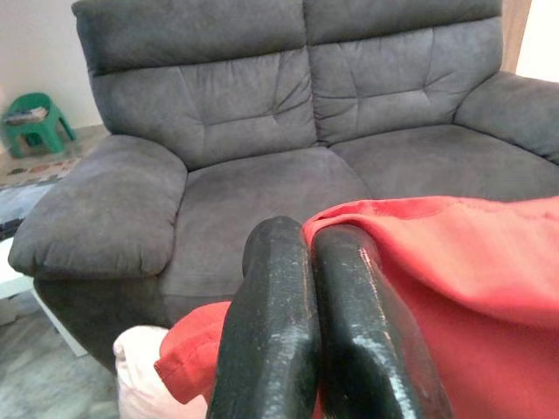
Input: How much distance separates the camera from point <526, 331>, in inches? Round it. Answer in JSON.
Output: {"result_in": 3}
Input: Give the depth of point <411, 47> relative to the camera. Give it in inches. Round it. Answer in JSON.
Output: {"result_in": 43}
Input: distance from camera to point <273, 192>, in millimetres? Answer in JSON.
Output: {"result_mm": 847}
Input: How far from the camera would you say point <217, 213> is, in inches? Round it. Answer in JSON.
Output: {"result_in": 32}
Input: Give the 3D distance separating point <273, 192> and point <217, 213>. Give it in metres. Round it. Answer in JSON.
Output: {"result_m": 0.14}
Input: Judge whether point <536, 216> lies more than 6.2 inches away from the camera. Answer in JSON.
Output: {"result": false}
